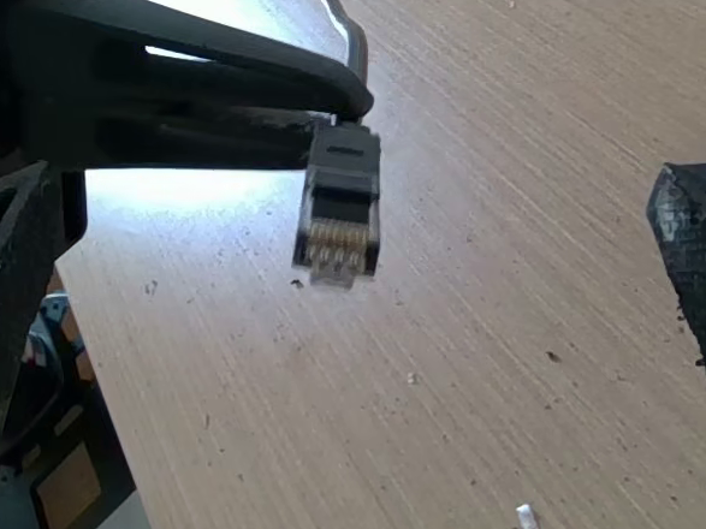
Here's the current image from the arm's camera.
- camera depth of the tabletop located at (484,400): 13.1 in
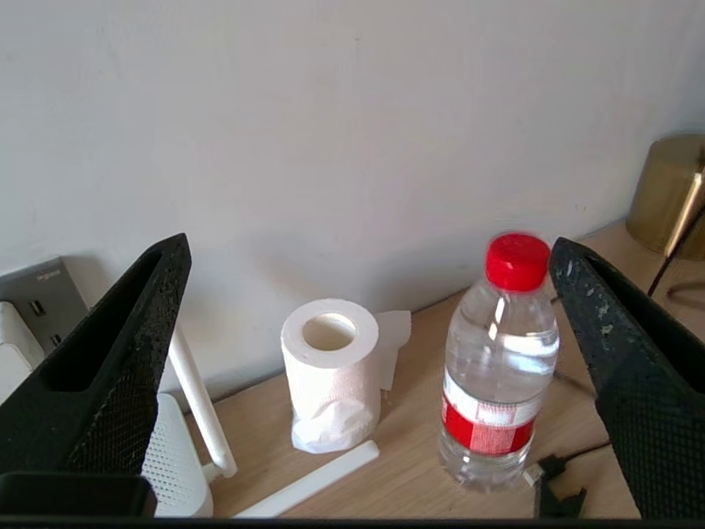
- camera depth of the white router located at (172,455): 14.9 in
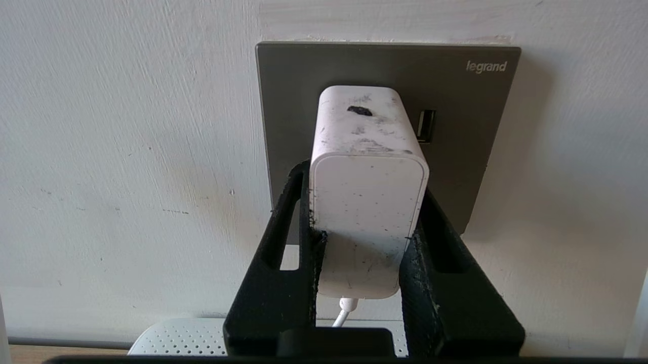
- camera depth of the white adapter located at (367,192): 3.5 in
